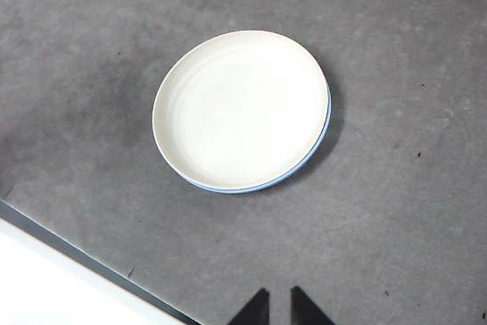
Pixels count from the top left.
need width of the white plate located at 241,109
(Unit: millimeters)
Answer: The white plate located at 241,109 is roughly 200 mm across.
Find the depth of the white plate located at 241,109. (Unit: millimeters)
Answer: As far as I can tell, the white plate located at 241,109 is 478 mm from the camera.
